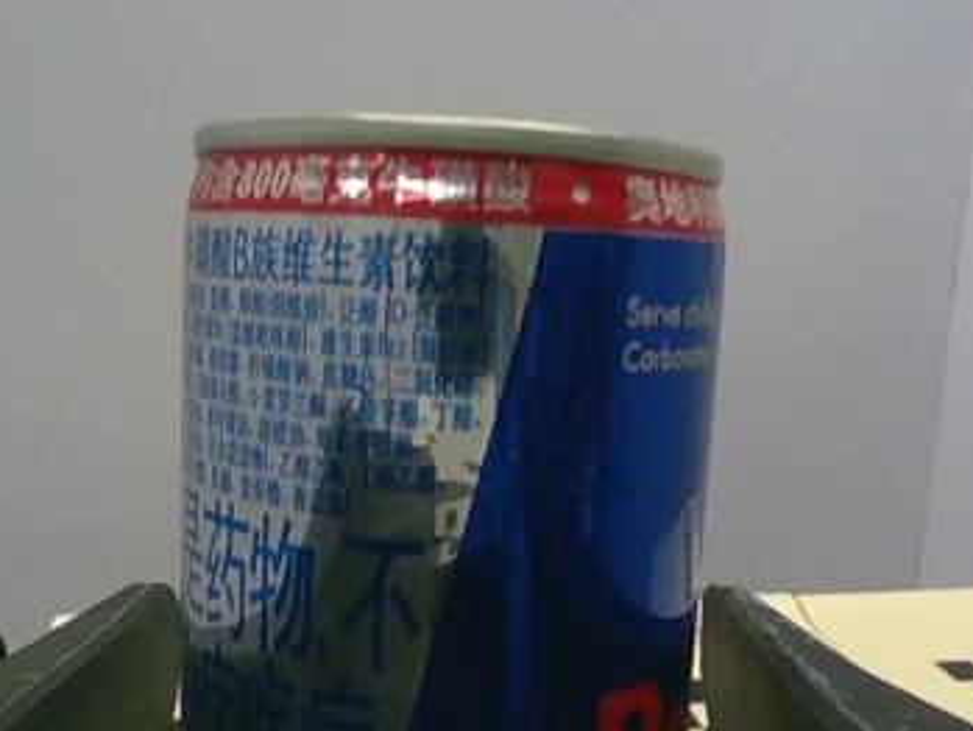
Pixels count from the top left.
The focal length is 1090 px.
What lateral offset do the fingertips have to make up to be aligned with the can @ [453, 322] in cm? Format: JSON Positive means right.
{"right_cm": 0.5}

